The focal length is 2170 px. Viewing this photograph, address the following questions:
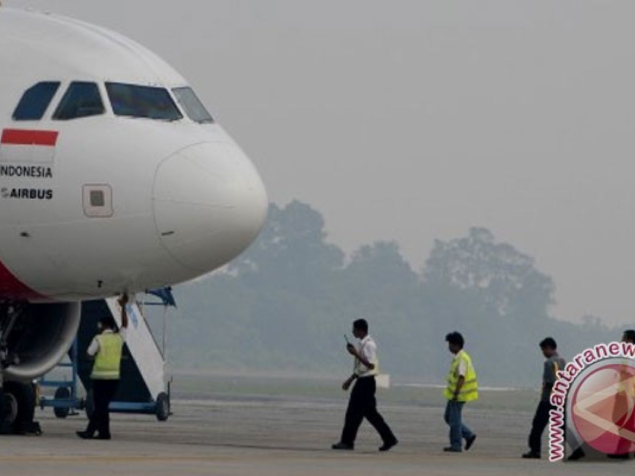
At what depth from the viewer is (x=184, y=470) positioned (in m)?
24.9

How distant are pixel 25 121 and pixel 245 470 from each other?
7905 mm

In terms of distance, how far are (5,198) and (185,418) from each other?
1686cm

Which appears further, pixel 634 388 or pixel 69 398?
pixel 69 398

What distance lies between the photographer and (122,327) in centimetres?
3324

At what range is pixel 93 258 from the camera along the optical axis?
102ft

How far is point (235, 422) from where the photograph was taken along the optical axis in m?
45.6

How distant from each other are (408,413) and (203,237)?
1208 inches

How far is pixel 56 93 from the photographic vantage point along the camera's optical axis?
102 feet

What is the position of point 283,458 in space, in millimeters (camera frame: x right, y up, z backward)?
(-451, -2932, -28862)

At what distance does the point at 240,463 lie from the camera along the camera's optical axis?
26912 mm

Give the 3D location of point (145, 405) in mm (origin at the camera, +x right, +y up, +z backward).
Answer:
(-3559, -3466, -44927)

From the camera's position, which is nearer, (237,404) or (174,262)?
(174,262)

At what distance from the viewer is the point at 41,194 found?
101ft

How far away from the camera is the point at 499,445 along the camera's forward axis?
3773 centimetres

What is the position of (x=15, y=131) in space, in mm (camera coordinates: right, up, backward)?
(-4299, 1510, -30884)

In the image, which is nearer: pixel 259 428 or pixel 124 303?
pixel 124 303

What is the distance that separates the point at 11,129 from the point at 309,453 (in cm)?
630

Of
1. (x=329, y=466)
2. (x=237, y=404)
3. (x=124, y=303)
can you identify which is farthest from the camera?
(x=237, y=404)

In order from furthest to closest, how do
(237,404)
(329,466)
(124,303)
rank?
1. (237,404)
2. (124,303)
3. (329,466)

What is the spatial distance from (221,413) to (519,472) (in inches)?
1000

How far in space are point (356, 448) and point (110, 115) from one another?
7.08 m

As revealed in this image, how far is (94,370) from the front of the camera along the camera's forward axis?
33426 mm
